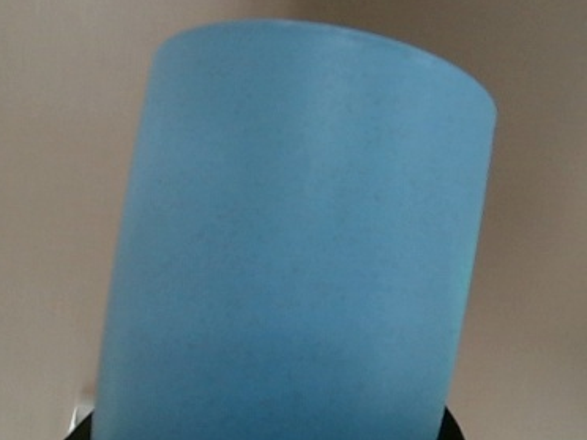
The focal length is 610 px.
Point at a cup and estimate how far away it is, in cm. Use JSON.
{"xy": [295, 294], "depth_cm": 10.0}
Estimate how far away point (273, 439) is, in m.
0.099
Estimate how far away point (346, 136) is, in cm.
10.3
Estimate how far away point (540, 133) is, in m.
0.440
